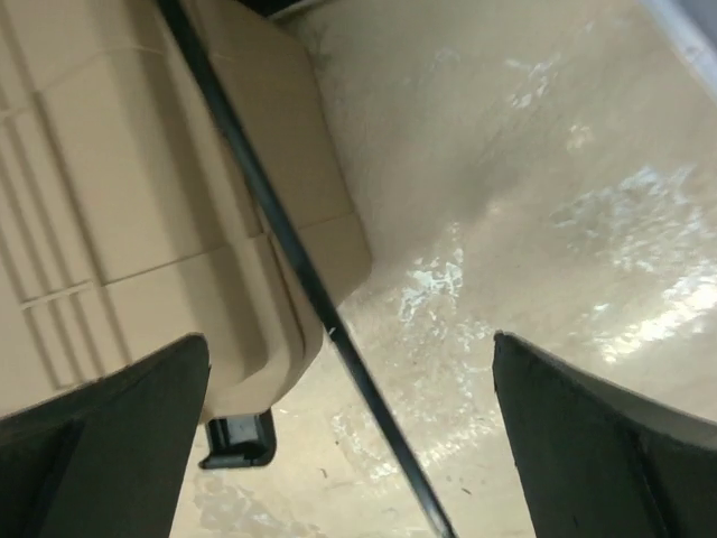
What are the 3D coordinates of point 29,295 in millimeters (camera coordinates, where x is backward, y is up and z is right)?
(-227, -13, -157)

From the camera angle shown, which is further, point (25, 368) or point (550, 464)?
point (25, 368)

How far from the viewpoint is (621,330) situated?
1.150ft

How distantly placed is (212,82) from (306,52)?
184mm

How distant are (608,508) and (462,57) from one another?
12.95 inches

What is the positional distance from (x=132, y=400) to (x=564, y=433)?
84 millimetres

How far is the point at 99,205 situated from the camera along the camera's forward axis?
0.200 meters

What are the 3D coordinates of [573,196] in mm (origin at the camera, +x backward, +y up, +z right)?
(-342, 50, 150)

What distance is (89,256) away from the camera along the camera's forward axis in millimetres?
206

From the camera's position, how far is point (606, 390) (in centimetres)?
8.8

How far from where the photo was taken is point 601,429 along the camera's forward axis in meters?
0.081

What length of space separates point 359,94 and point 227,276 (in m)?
0.223

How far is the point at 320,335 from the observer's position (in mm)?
251

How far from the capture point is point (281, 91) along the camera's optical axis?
11.61 inches

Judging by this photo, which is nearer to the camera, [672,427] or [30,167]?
[672,427]

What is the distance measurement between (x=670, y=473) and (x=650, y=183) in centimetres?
31.4

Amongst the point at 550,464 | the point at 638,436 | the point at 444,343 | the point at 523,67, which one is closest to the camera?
the point at 638,436

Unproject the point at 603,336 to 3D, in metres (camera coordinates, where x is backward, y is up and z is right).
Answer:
(-0.356, -0.050, 0.179)

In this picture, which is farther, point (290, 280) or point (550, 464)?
point (290, 280)

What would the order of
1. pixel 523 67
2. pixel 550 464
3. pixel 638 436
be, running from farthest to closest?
pixel 523 67 → pixel 550 464 → pixel 638 436

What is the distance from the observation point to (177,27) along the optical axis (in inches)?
7.87

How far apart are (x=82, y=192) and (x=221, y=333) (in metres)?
0.083

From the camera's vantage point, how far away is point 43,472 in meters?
0.068
